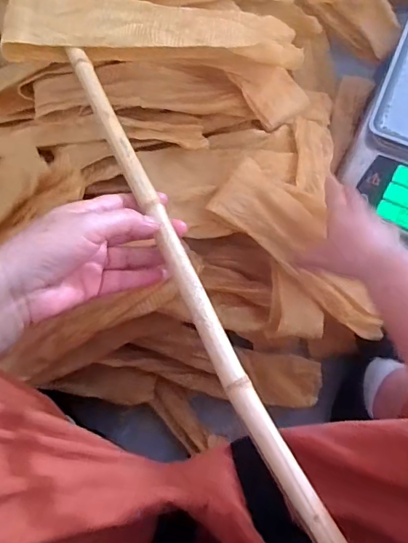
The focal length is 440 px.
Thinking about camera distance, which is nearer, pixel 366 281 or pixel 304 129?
pixel 366 281

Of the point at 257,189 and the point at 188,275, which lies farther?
the point at 257,189

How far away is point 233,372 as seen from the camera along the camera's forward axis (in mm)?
311

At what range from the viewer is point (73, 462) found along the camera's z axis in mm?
363

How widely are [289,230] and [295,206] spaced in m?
0.030

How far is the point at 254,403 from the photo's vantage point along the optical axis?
0.998 feet

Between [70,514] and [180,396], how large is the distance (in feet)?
1.218

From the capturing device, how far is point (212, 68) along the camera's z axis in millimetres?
525

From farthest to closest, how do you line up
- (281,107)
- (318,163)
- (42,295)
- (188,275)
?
(318,163) → (281,107) → (188,275) → (42,295)

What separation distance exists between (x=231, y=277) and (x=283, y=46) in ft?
0.949

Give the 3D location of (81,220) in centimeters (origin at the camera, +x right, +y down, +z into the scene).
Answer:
(-8.3, -3.5, 29.8)

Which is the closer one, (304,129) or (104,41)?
(104,41)

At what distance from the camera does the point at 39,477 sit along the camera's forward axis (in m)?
0.345

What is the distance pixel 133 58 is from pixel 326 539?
0.484m

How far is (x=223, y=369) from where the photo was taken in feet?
1.020

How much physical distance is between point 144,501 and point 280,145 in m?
0.474

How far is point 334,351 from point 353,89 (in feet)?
1.451

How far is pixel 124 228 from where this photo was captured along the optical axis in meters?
0.318

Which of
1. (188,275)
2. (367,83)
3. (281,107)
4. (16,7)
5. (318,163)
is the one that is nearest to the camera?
(188,275)

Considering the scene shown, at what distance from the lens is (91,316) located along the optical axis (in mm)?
527

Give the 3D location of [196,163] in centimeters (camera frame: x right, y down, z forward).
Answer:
(-1.0, -13.5, 53.8)

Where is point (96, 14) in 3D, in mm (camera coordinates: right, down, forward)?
(-112, -268, 439)

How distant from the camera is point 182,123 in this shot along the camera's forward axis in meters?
0.533
